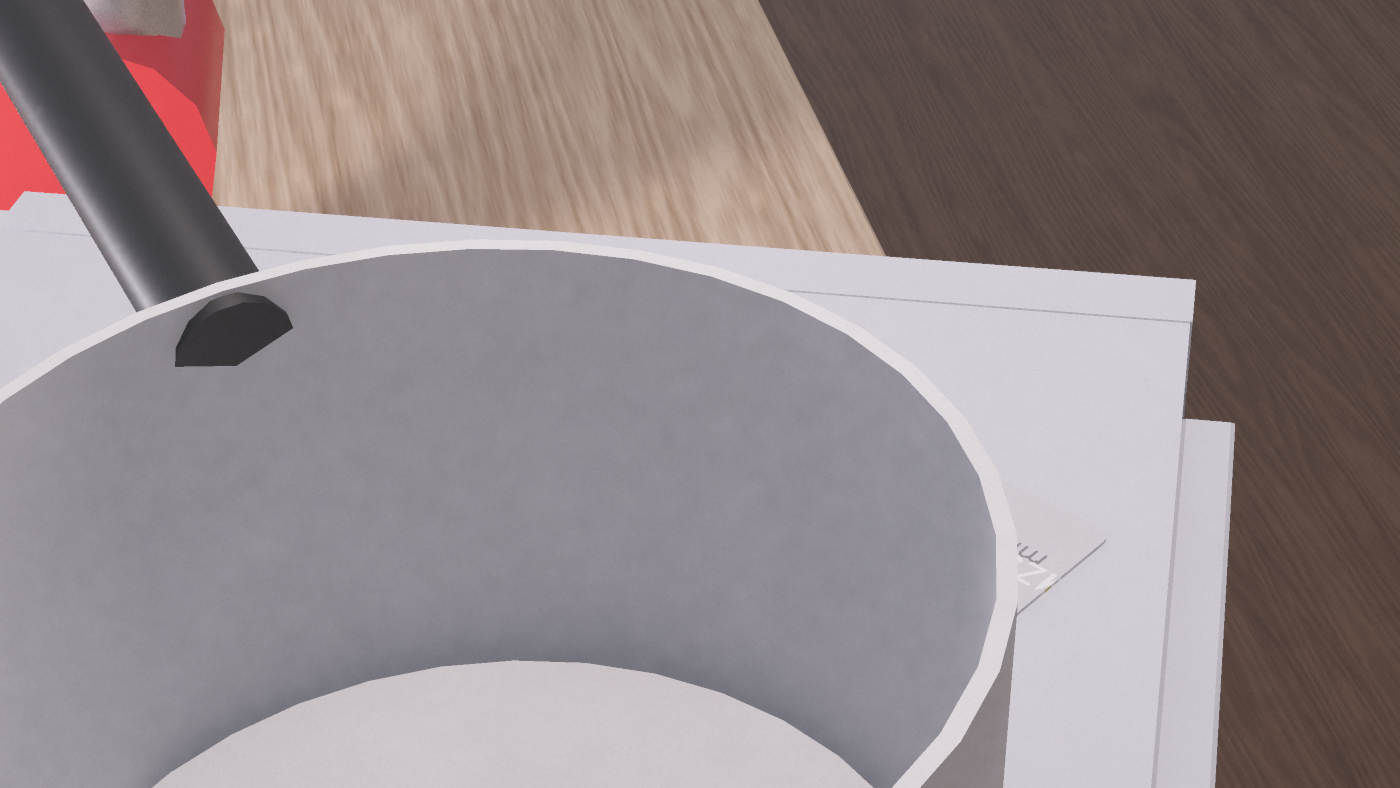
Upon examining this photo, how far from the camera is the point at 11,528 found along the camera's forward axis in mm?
412

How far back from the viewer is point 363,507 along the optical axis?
46.1 centimetres

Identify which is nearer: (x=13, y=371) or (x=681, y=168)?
(x=13, y=371)

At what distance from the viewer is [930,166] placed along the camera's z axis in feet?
8.428

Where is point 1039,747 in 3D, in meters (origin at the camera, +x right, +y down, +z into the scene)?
(0.062, 0.065, 0.467)

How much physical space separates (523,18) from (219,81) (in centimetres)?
38.3

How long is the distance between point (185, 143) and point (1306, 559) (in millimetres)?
1236

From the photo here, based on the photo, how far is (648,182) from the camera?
4.282 feet

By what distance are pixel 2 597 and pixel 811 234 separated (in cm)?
86.8

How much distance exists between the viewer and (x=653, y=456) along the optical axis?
45.3 centimetres

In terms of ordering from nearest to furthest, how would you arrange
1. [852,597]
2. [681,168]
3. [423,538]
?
[852,597] → [423,538] → [681,168]

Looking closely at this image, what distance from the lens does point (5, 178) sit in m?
1.050

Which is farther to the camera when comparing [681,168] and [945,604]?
[681,168]

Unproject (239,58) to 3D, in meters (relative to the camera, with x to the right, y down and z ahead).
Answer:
(-0.259, -0.189, 1.434)

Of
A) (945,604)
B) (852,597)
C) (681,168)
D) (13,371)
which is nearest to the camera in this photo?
(945,604)

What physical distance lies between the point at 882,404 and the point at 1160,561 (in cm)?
12.3

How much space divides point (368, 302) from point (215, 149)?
63.7cm

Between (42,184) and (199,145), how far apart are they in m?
0.067

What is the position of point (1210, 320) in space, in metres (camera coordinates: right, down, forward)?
(0.465, -0.067, 2.325)

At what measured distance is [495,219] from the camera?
1.281 metres

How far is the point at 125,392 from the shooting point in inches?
16.70

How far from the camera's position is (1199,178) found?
8.301 ft

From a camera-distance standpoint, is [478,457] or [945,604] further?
[478,457]
